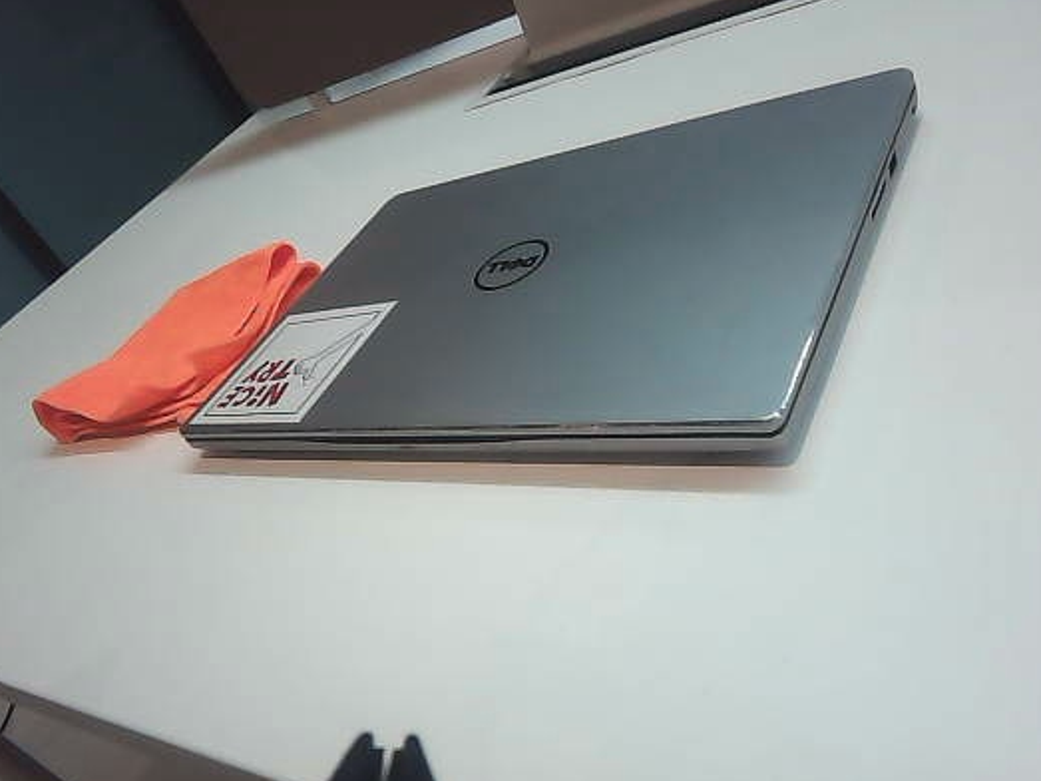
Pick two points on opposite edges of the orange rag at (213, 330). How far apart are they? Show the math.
Physical size: about 19.2 cm
Edges: (67, 441), (305, 261)
Apparent size = sqrt((305 - 67)^2 + (441 - 261)^2) = 298 px
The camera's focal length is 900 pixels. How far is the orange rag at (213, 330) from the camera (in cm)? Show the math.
Distance from the camera = focal length * physical size / apparent size = 900 * 19.2 / 298 = 58.0 cm
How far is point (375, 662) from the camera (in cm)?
30.3
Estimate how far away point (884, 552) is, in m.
0.244
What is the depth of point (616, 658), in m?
0.258
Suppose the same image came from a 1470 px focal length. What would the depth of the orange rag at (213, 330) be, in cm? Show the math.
Distance from the camera = focal length * physical size / apparent size = 1470 * 19.2 / 298 = 94.7 cm
